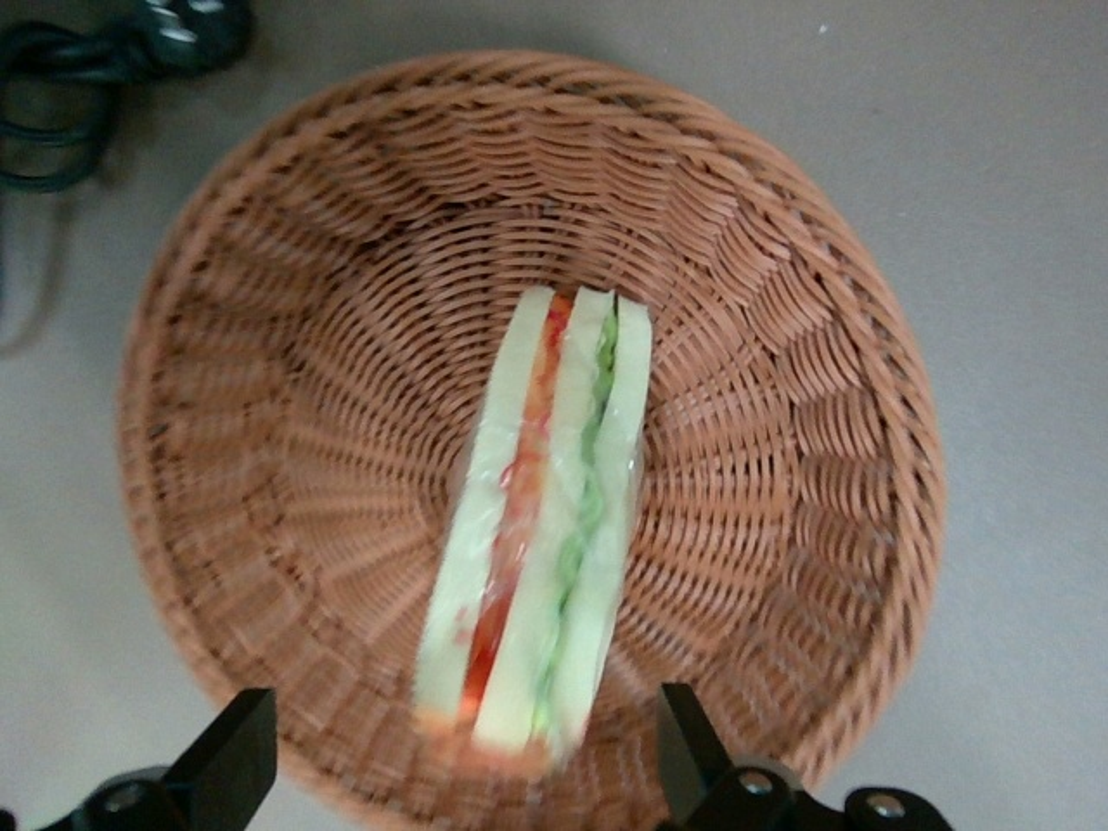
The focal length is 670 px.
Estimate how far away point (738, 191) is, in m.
0.197
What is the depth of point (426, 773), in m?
0.275
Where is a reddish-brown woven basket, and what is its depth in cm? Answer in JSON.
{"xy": [295, 399], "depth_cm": 27.6}
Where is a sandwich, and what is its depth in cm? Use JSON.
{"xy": [546, 520], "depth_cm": 18.2}
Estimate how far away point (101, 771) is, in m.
0.364
